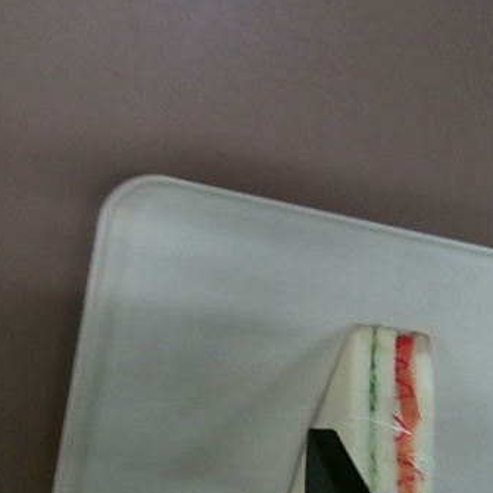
How far away along the pointing direction is the tray seen at (212, 334) from the gripper fingertips? -> It's 7.7 in.
What is the distance between the camera and the sandwich seen at (392, 401)? -> Looks like 13.0 in.
Gripper needs to go left or right to reach the sandwich seen at (392, 401)? -> The answer is right.
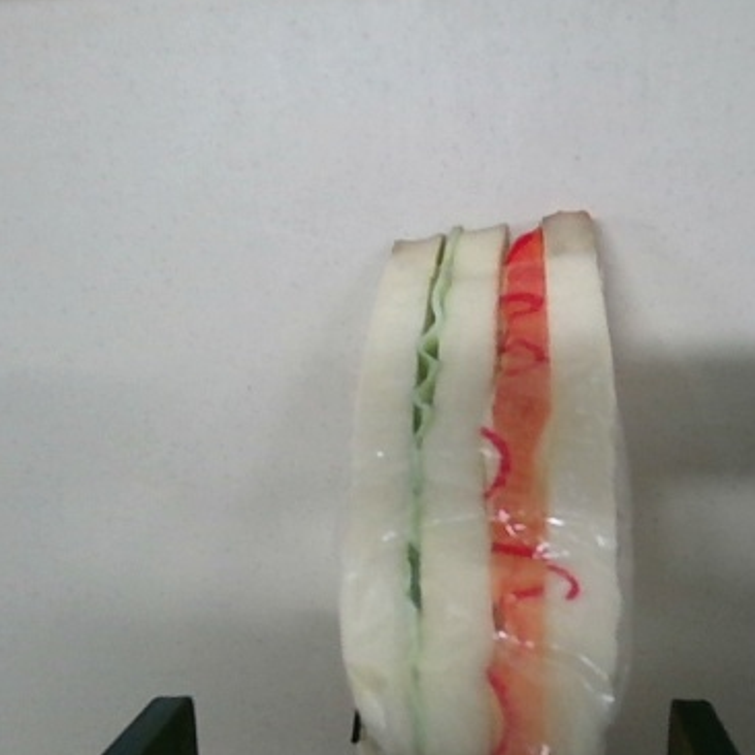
What is the distance between the camera and the sandwich? -> Looks like 5.4 in.
